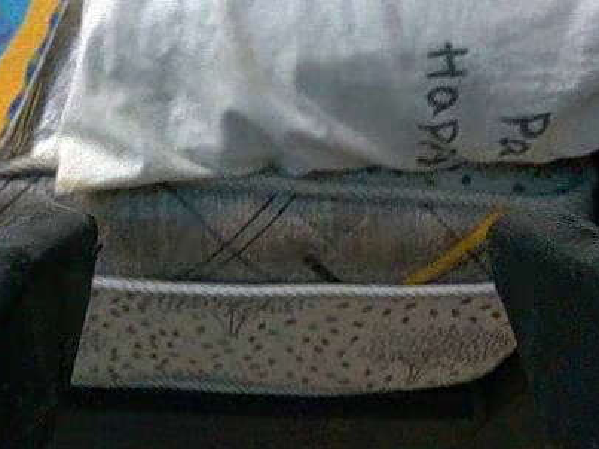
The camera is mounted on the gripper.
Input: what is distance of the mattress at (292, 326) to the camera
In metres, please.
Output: Looks like 0.408 metres.
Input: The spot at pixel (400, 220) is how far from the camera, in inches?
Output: The depth is 13.9 inches.
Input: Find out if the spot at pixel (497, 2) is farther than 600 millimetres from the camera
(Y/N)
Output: N
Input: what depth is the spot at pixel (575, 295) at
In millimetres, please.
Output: Somewhere near 80 millimetres.
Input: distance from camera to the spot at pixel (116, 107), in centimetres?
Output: Looks like 29.1 centimetres.
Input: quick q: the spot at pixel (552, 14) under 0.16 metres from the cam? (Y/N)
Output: N
